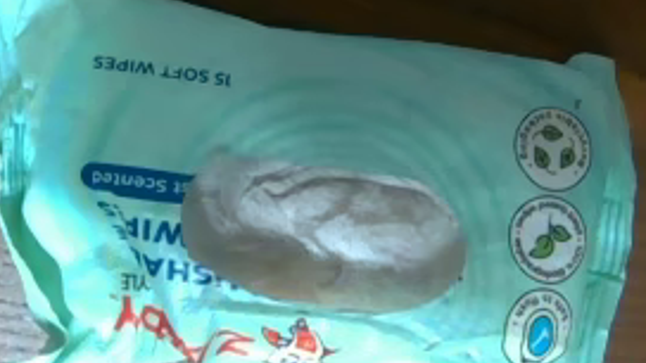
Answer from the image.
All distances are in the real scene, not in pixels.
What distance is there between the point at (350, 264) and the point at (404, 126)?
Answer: Roughly 2.4 cm
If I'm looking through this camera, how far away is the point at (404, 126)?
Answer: Roughly 12.6 cm
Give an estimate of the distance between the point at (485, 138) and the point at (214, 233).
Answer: Roughly 4.7 cm
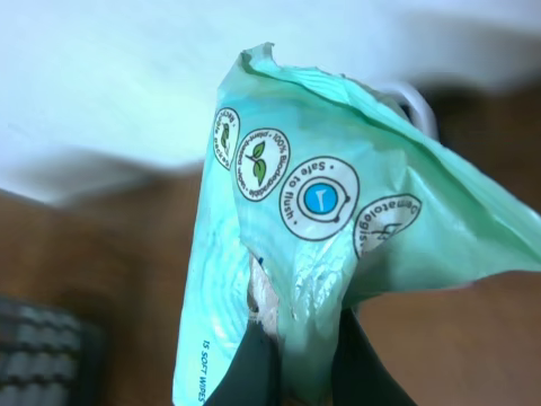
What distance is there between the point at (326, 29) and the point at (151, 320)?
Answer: Roughly 34.9 cm
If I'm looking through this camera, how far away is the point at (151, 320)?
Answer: Roughly 41.8 cm
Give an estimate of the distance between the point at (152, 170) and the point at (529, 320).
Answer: Roughly 46.2 cm
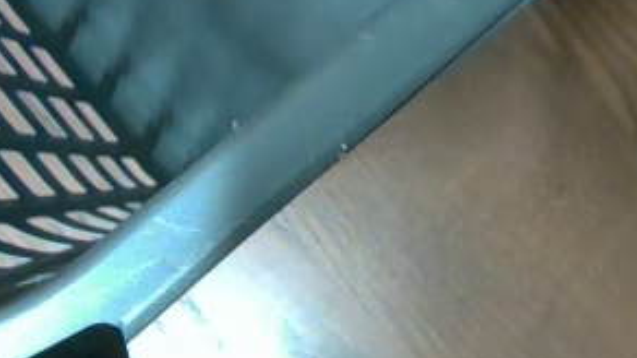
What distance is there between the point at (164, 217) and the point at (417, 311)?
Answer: Roughly 28.7 cm
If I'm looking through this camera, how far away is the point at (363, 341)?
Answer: Roughly 40.3 cm
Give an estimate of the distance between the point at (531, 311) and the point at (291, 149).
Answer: Roughly 29.9 cm
